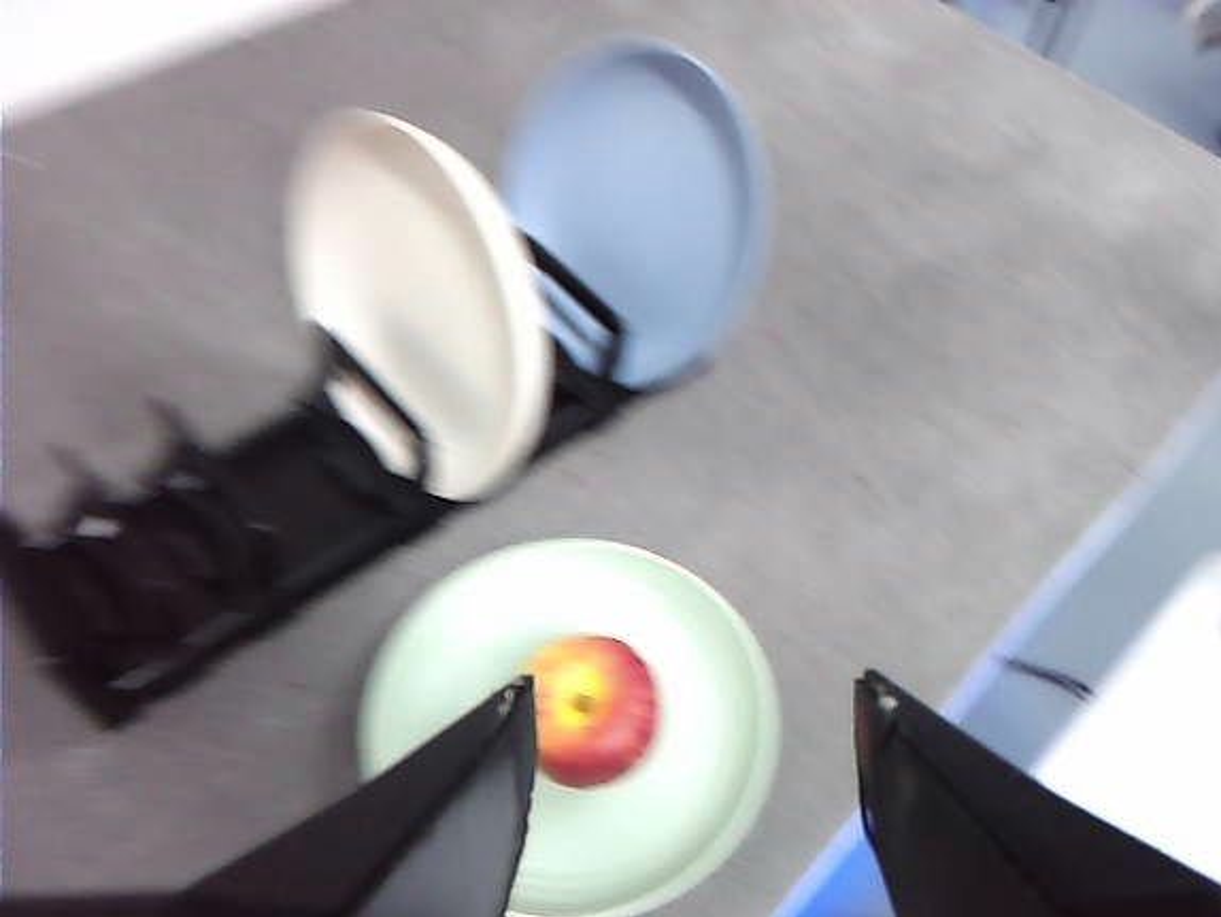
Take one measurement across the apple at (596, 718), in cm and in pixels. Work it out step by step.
True span ≈ 6.8 cm
Opposite edges: (583, 635), (606, 781)
Apparent span = √((606 - 583)² + (781 - 635)²) = 148 px
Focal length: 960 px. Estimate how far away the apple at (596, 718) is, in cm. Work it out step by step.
Distance = focal length × true span / apparent span = 960 × 6.8 / 148 = 44.1 cm
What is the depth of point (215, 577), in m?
0.517
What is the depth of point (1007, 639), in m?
0.566
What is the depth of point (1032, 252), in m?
0.753
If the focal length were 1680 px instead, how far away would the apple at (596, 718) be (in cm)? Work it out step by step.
Distance = focal length × true span / apparent span = 1680 × 6.8 / 148 = 77.2 cm
